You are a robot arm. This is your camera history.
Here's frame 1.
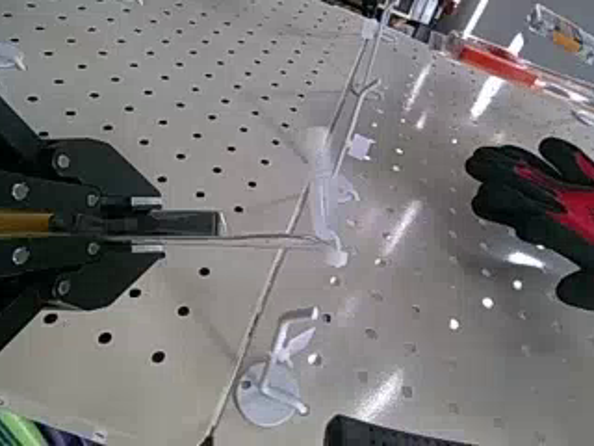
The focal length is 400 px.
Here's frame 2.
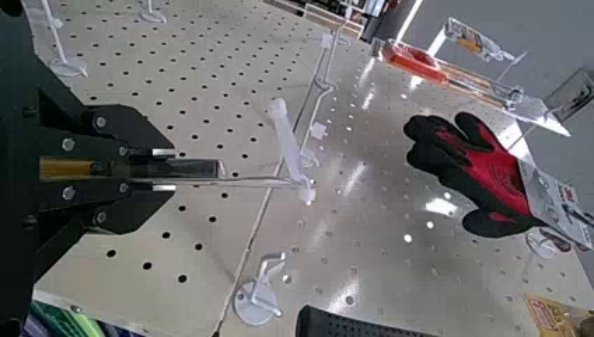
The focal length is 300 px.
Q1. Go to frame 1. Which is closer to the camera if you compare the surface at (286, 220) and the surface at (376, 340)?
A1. the surface at (376, 340)

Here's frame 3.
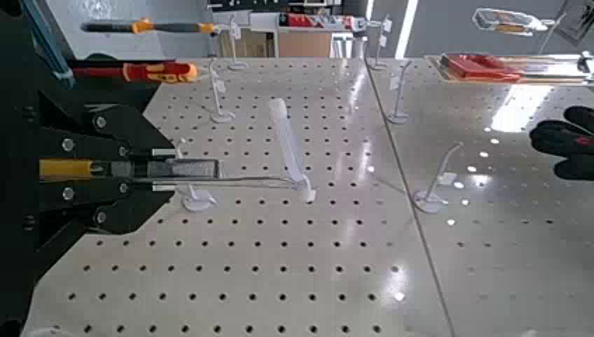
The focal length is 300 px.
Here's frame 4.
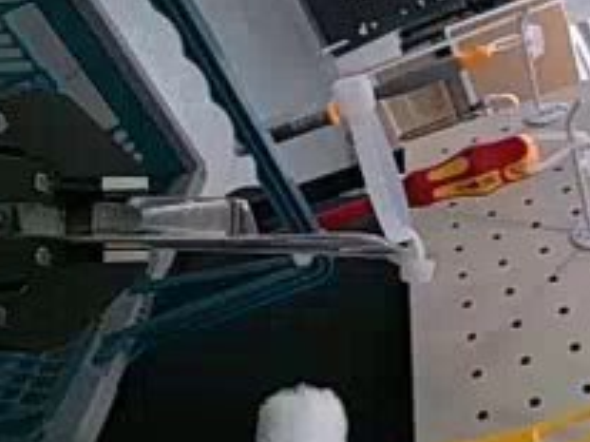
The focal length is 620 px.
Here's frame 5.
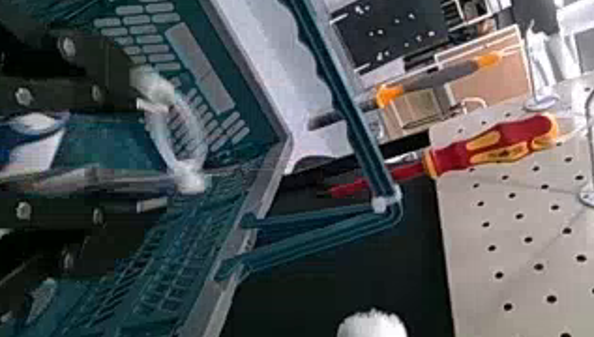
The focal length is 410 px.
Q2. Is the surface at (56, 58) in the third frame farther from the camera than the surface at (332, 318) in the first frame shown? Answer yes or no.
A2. yes

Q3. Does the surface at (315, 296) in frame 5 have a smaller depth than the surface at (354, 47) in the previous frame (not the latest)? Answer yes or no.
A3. yes

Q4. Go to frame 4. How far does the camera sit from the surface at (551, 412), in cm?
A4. 30.3 centimeters

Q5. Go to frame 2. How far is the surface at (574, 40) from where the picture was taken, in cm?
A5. 164.4 centimeters

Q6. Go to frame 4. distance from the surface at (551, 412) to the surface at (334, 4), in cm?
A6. 448.9 centimeters

